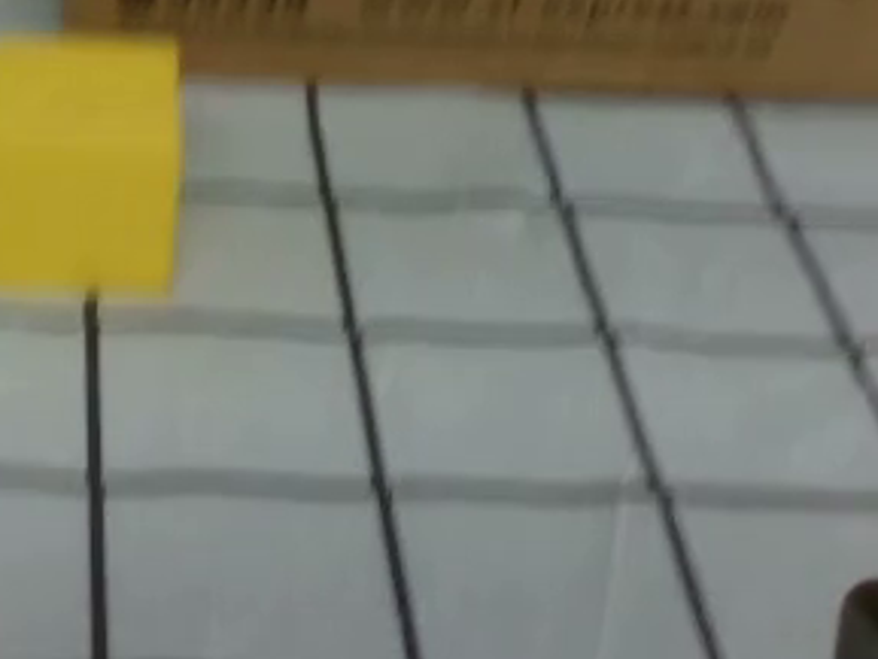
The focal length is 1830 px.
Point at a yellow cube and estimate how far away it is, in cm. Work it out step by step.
Location: (77, 110)
Opposite edges: (80, 37), (80, 290)
Size in the image = 290 - 37 = 253 px
Physical size: about 5.0 cm
Depth = focal length * physical size / size in the image = 1830 * 5.0 / 253 = 36.2 cm
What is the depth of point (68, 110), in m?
0.345
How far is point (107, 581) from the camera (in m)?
0.308
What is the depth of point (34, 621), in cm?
30.0
